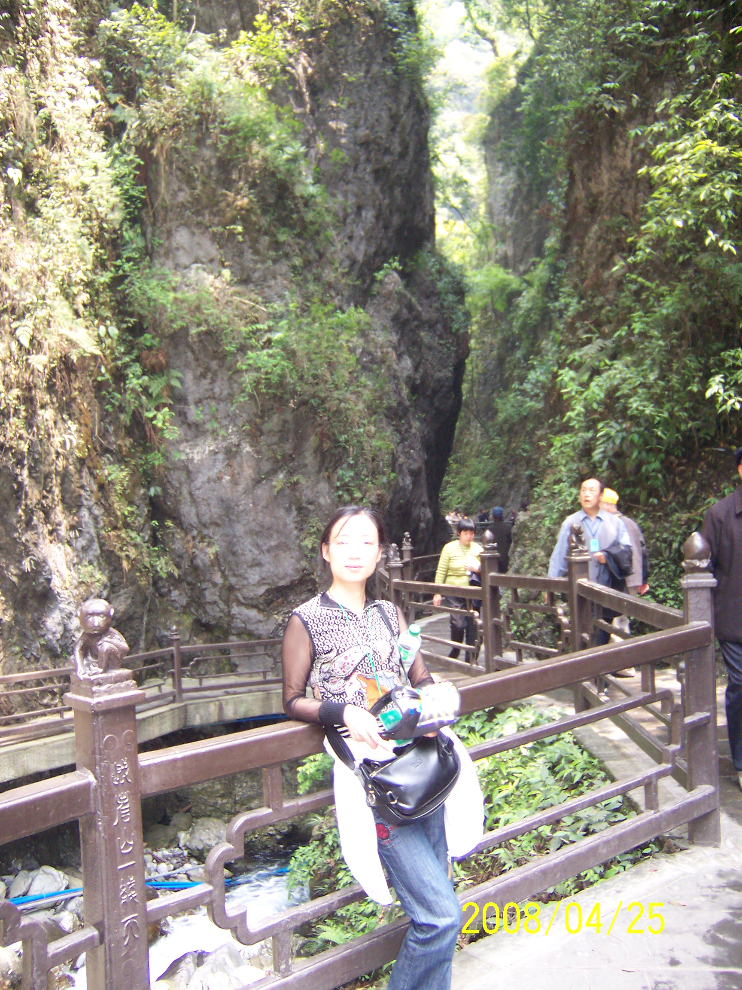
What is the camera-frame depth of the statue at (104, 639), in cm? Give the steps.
Edge pixels: (99, 598), (99, 674)
Physical span across the line of sight ≈ 19.4 cm
Apparent span = 674 − 598 = 76 px
Focal length ≈ 940 px
Distance from the camera = focal length × physical span / apparent span = 940 × 19.4 / 76 = 239.9 cm
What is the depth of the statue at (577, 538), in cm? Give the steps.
Edge pixels: (577, 523), (577, 555)
Physical span across the line of sight ≈ 22.0 cm
Apparent span = 555 − 523 = 32 px
Distance from the camera = focal length × physical span / apparent span = 940 × 22.0 / 32 = 646.2 cm
